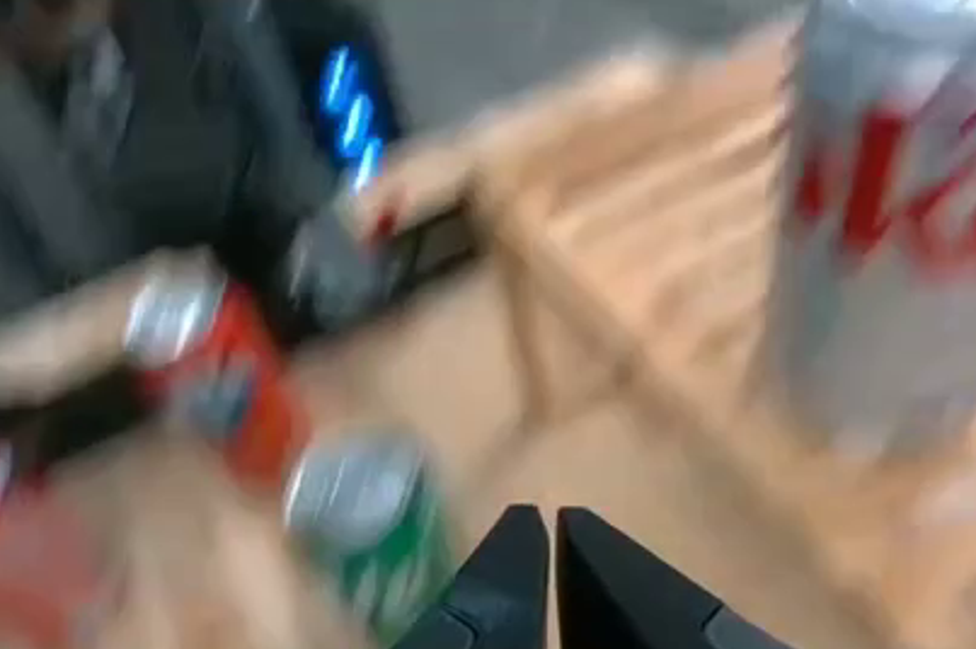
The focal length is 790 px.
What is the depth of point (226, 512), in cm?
47.8
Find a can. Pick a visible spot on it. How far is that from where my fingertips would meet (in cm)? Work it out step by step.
Where the fingertips would meet: pixel (565, 546), depth ≈ 10.9 cm
Can: pixel (362, 495), depth ≈ 30.9 cm
Forward = object depth - fingertip depth = 30.9 - 10.9 = 20.0 cm
Right of the fingertips ≈ -6.0 cm
Down from the fingertips ≈ 1.4 cm
Distance = sqrt(forward^2 + right^2 + down^2) = sqrt(20.0^2 + (-6.0)^2 + 1.4^2) = 20.9 cm
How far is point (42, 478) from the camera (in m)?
0.529
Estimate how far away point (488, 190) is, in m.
0.347
